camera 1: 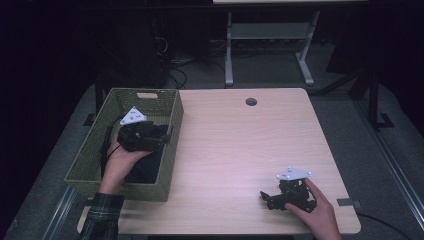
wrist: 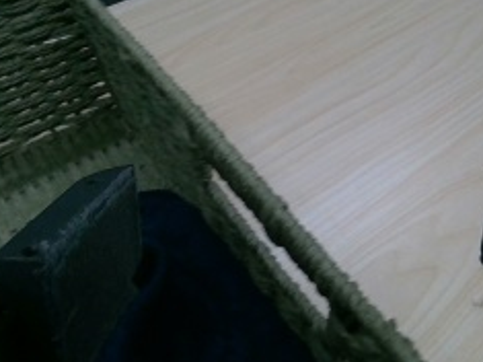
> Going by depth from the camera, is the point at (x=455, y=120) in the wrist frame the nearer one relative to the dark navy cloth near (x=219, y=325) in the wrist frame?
No.
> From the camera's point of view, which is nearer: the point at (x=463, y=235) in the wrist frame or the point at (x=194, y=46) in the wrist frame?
For the point at (x=463, y=235) in the wrist frame versus the point at (x=194, y=46) in the wrist frame, closer to the camera is the point at (x=463, y=235) in the wrist frame.
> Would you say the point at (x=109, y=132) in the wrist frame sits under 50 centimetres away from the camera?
Yes.
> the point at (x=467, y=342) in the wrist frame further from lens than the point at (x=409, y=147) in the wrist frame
No.
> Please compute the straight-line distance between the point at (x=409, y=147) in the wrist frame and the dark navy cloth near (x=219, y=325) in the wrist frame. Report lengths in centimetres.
The segment joining the point at (x=409, y=147) in the wrist frame and the dark navy cloth near (x=219, y=325) in the wrist frame has a length of 18.8 centimetres.
